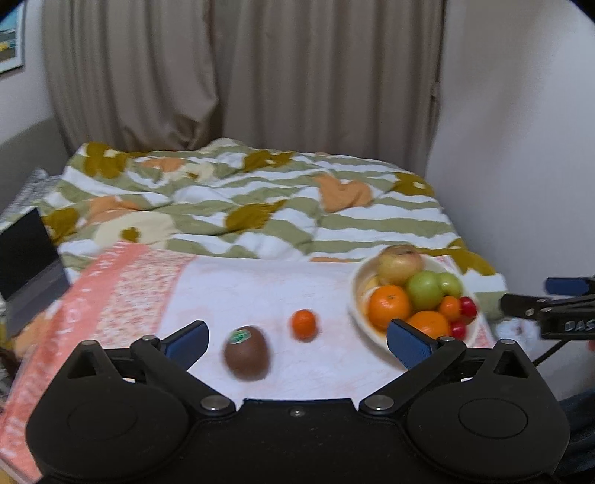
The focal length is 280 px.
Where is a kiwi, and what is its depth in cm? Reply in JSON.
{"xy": [247, 352], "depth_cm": 28.7}
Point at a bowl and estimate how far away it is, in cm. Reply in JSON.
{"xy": [354, 293], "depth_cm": 37.4}
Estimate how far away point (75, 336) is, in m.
0.305
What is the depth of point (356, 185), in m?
0.998
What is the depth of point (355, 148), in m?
1.439
